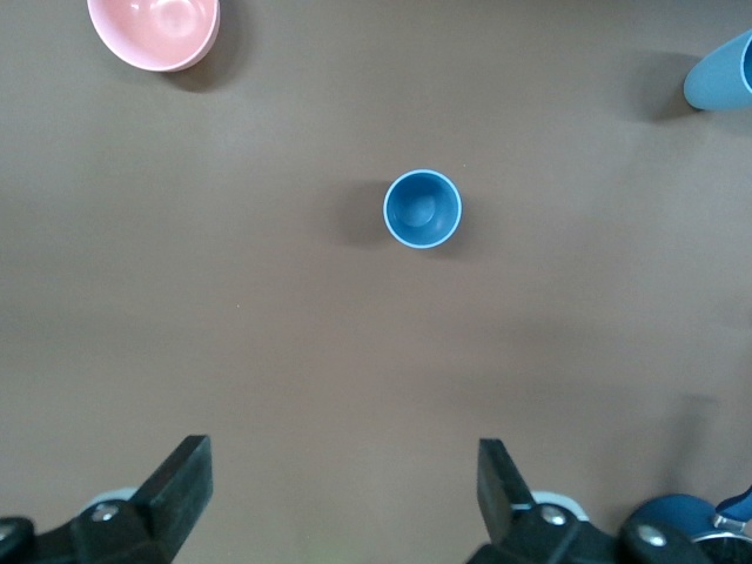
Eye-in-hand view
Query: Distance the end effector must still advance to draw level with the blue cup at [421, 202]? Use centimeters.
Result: 40.7 centimeters
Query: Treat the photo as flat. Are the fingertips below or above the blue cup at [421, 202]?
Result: below
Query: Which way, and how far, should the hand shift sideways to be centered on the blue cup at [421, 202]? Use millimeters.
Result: right: 66 millimeters
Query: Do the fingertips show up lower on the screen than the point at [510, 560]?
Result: no
